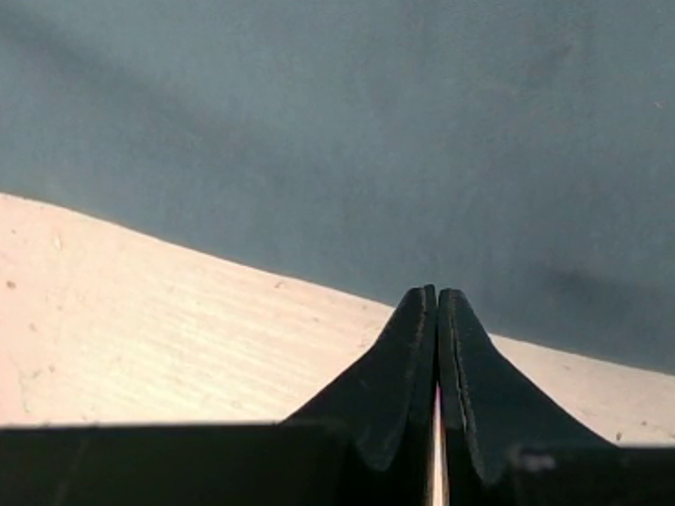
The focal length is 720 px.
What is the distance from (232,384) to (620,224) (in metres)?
0.132

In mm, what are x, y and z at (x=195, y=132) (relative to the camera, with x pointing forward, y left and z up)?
(211, 40, 34)

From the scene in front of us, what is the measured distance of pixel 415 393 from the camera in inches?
3.56

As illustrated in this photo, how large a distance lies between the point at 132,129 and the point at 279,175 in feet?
0.157

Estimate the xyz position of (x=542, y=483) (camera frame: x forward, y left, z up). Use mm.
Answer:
(32, -9, -10)

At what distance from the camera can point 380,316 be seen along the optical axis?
20.8 cm

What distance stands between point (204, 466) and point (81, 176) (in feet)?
0.702

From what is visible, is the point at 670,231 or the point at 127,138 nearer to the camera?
the point at 670,231

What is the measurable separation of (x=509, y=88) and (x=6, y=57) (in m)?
0.153

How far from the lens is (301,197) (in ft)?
0.671

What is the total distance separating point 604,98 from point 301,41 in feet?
0.257

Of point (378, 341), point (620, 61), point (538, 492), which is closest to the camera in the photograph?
point (538, 492)

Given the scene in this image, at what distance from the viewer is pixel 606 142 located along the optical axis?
0.164 metres

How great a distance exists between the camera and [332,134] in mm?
194

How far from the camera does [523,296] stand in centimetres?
18.7

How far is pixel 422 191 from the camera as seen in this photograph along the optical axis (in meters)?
0.189

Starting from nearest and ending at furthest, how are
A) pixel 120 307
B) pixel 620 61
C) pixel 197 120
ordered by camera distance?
pixel 620 61 → pixel 197 120 → pixel 120 307

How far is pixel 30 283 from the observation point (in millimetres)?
259

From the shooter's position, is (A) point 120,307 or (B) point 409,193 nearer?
(B) point 409,193

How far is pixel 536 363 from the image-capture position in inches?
7.59

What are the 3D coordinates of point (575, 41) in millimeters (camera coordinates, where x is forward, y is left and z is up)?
(159, -55, 49)

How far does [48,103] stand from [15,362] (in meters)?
0.100

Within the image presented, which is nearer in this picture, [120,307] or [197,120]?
[197,120]
